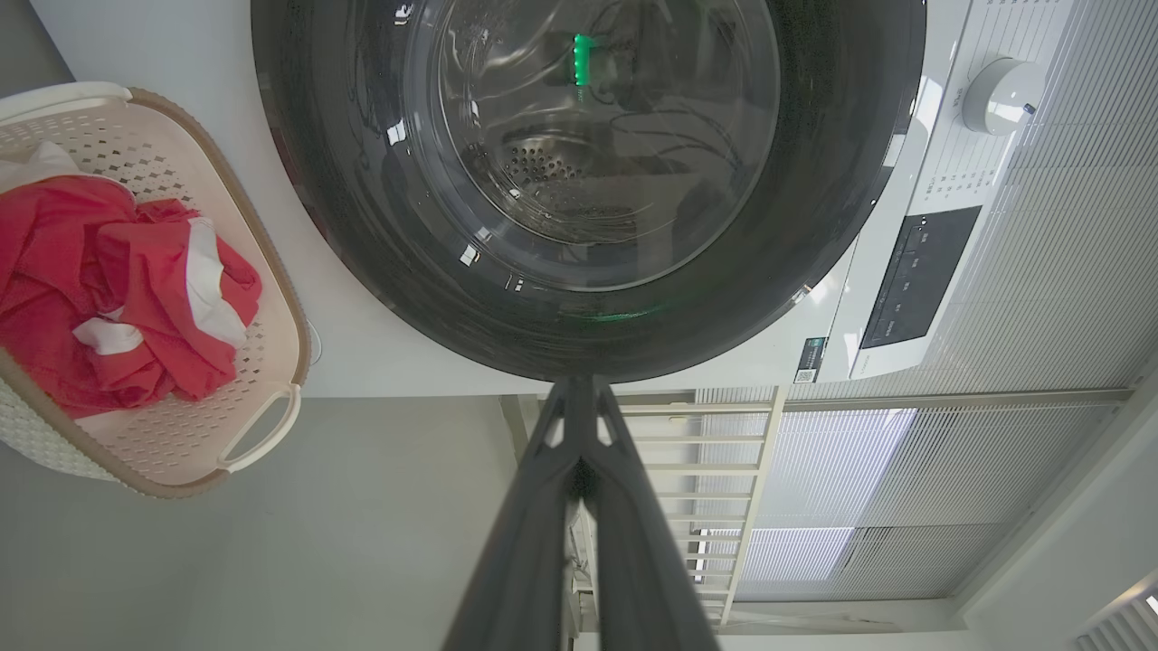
The range from the camera to the door is 353 mm.
The dial measures 55 mm across.
A straight line from the door to the dial would be 152 mm long.
Relative to the camera, the dial sits at a depth of 328 mm.
Between the basket and the clothes, the more distant from the lens is the basket.
